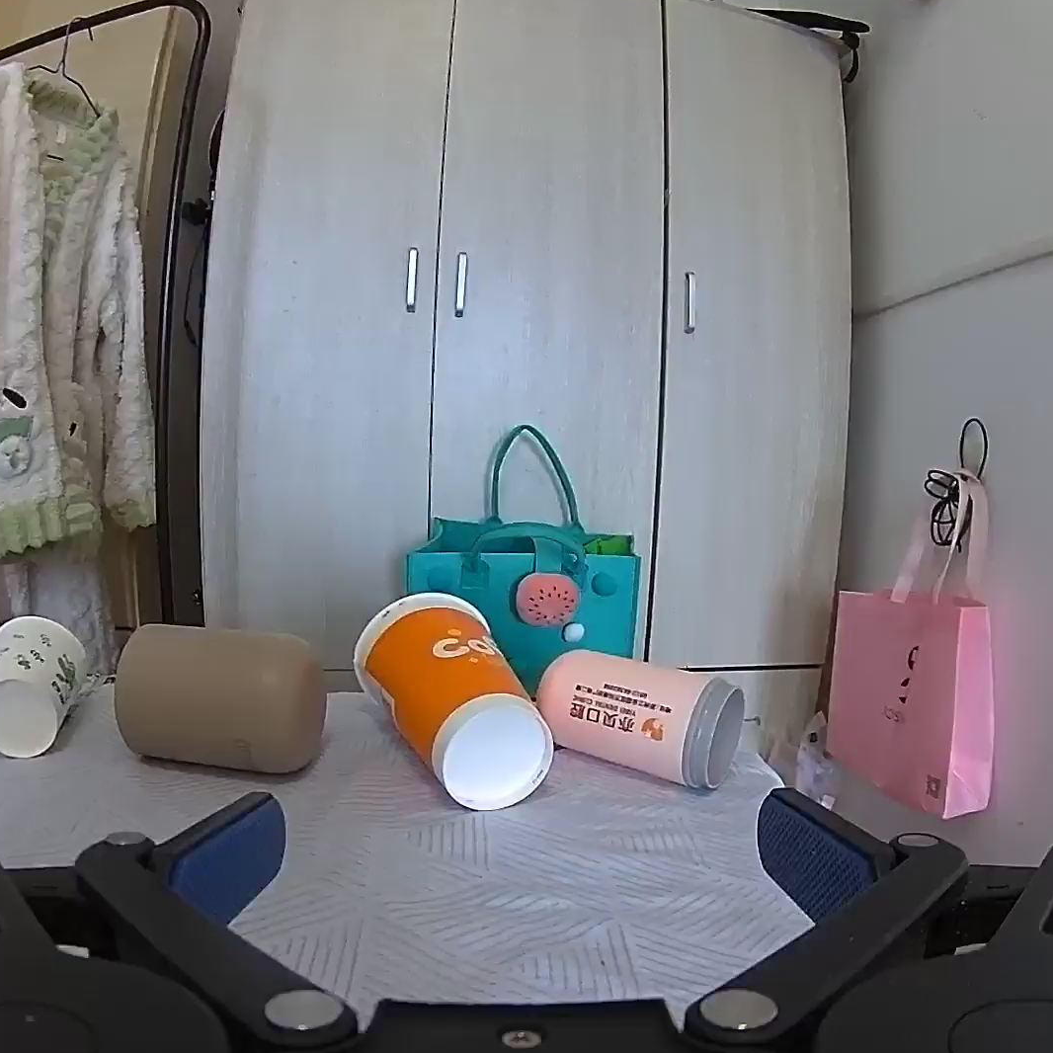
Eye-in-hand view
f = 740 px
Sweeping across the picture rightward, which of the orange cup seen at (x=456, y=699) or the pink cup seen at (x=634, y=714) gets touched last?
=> The pink cup
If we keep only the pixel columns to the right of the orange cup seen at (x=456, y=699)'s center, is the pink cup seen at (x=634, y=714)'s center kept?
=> Yes
